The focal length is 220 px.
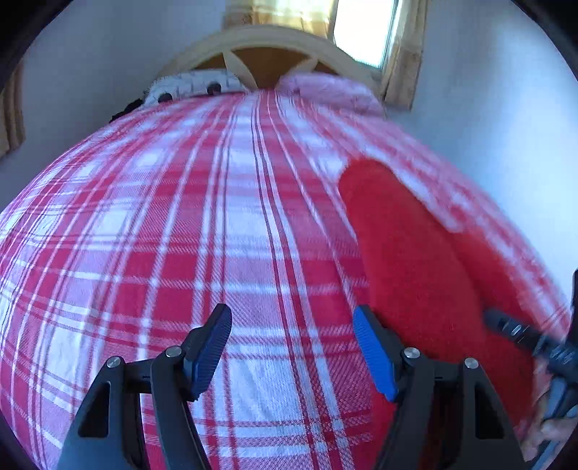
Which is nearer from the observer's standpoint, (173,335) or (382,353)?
(382,353)

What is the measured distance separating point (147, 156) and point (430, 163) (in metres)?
0.78

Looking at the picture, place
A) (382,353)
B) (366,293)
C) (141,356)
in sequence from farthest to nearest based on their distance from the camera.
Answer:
1. (366,293)
2. (141,356)
3. (382,353)

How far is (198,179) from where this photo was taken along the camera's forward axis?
275 mm

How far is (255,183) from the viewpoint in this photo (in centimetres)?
28.7

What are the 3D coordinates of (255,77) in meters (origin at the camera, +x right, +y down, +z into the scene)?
(-0.247, -1.203, 1.206)

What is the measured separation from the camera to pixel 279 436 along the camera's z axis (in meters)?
0.10

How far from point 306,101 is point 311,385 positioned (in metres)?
1.18

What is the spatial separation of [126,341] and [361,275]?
20.8cm

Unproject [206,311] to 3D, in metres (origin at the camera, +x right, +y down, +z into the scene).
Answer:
(-0.062, 0.047, 0.153)

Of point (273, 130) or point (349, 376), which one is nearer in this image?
point (349, 376)

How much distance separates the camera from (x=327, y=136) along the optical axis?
0.51 m

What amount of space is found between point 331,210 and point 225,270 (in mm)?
151

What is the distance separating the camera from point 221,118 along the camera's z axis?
1.802 ft

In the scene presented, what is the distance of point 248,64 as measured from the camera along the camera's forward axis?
1131 mm

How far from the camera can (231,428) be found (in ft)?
0.31

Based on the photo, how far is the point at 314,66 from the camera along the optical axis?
3.850 ft

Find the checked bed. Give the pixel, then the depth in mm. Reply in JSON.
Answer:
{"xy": [180, 224], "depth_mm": 212}
